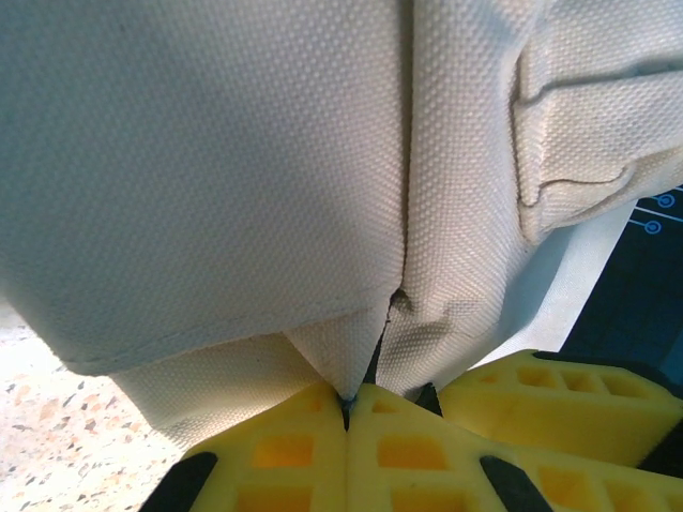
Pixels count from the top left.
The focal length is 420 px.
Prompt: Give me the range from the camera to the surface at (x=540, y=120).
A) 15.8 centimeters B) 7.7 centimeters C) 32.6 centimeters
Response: B) 7.7 centimeters

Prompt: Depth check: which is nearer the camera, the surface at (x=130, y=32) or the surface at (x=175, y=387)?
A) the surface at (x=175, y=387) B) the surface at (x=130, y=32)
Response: B) the surface at (x=130, y=32)

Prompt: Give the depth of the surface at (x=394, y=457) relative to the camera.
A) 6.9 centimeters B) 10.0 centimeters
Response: A) 6.9 centimeters

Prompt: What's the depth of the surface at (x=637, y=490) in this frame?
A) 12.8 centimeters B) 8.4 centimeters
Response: B) 8.4 centimeters

